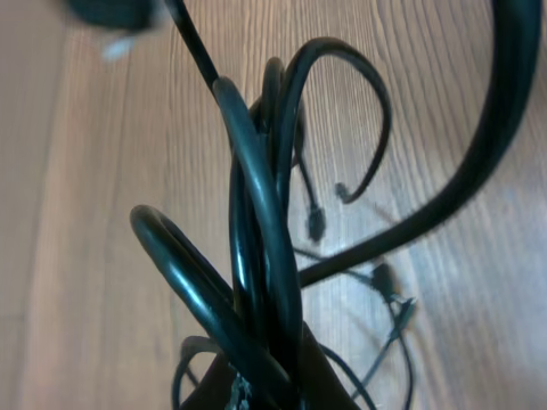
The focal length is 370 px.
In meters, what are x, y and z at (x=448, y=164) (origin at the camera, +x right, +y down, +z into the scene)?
(0.158, -0.037, 0.331)

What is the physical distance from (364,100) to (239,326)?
35.3cm

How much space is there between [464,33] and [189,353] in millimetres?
431

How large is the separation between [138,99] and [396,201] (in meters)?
0.394

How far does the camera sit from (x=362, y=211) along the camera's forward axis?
0.357 m

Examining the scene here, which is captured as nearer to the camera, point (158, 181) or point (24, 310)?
point (158, 181)

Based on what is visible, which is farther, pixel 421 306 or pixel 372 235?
pixel 372 235

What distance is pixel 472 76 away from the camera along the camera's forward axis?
13.29 inches

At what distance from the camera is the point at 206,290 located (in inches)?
2.72

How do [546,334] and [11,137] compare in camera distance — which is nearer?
[546,334]

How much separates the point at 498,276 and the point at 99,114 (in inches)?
22.15

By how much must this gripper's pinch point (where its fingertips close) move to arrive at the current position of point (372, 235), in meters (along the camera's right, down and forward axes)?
(0.093, -0.005, 0.254)

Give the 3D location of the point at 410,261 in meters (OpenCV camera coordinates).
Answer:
(0.123, 0.051, 0.329)

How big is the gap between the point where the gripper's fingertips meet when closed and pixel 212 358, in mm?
339

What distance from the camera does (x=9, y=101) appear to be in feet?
1.872

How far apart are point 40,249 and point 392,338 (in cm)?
52.1

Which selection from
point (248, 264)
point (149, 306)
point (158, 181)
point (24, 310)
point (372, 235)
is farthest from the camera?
point (24, 310)

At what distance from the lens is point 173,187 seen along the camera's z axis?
472 mm

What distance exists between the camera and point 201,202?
1.467 ft

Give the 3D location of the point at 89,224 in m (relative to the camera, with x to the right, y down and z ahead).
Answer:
(-0.261, 0.028, 0.529)

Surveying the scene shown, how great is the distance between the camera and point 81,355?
48.2 cm

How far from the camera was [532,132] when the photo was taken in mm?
306

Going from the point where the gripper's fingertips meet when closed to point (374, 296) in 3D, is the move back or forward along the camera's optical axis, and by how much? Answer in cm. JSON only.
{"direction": "forward", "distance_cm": 24.1}

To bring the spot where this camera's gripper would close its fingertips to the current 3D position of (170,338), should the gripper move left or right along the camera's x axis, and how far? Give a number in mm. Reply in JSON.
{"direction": "left", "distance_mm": 119}

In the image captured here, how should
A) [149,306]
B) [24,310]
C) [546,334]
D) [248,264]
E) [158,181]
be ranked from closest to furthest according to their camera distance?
[248,264] → [546,334] → [149,306] → [158,181] → [24,310]

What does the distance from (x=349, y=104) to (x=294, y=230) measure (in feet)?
0.474

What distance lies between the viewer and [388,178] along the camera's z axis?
0.353 metres
